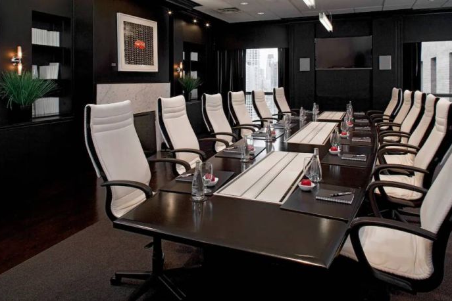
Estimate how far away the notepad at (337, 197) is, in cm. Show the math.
Edge pixels: (315, 195), (354, 197)
Physical size ≈ 17.6 cm
Size in pixels = √((354 − 315)² + (197 − 195)²) = 39 px
Focal length ≈ 380 px
Distance from the camera = focal length × physical size ÷ size in pixels = 380 × 17.6 ÷ 39 = 171.5 cm
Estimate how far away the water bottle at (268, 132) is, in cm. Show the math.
Edge pixels: (268, 121), (269, 142)
Physical size ≈ 19.0 cm
Size in pixels = √((269 − 268)² + (142 − 121)²) = 21 px
Distance from the camera = focal length × physical size ÷ size in pixels = 380 × 19.0 ÷ 21 = 343.8 cm
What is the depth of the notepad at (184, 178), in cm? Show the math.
Edge pixels: (175, 178), (192, 179)
Physical size ≈ 9.6 cm
Size in pixels = √((192 − 175)² + (179 − 178)²) = 17 px
Distance from the camera = focal length × physical size ÷ size in pixels = 380 × 9.6 ÷ 17 = 214.6 cm
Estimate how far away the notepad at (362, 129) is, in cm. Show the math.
Edge pixels: (353, 128), (371, 128)
Physical size ≈ 19.6 cm
Size in pixels = 371 − 353 = 18 px
Distance from the camera = focal length × physical size ÷ size in pixels = 380 × 19.6 ÷ 18 = 413.8 cm
